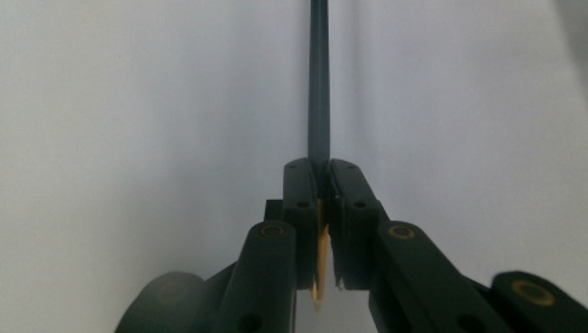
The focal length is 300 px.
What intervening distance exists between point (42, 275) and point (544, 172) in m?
0.233

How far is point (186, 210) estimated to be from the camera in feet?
0.453

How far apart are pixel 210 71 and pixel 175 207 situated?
6.4 cm

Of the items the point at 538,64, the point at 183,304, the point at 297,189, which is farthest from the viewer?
the point at 538,64

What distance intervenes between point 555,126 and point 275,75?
0.120 meters

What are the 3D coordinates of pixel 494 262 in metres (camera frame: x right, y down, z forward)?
(0.085, 0.041, 0.127)

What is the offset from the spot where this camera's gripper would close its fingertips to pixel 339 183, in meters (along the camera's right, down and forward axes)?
(0.004, -0.002, -0.029)

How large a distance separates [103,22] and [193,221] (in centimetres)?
10.3

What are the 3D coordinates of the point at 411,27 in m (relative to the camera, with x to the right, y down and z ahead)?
(0.051, -0.060, 0.130)

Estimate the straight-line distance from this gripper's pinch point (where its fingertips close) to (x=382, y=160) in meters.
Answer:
0.036

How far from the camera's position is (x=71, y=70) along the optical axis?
0.143 m

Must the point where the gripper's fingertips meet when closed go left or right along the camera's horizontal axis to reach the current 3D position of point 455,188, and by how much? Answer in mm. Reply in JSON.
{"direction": "right", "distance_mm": 60}

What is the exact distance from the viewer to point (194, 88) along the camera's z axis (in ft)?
0.451

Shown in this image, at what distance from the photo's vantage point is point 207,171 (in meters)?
0.137

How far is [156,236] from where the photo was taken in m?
0.139

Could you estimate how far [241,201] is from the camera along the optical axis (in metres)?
0.136

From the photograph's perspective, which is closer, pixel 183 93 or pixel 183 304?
pixel 183 304

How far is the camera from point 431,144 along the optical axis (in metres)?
0.129

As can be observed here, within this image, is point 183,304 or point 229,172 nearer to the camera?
point 183,304

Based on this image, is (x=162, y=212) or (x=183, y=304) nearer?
(x=183, y=304)

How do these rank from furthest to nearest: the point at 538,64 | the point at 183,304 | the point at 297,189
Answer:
the point at 538,64 → the point at 297,189 → the point at 183,304

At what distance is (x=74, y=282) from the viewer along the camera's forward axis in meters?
0.143

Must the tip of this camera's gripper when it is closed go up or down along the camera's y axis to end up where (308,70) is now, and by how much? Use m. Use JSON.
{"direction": "up", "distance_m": 0.049}

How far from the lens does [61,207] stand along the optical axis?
0.144 metres

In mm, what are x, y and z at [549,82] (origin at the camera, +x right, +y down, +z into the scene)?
(107, -35, 125)

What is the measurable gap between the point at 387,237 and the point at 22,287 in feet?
0.580

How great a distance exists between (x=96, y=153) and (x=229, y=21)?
0.088 m
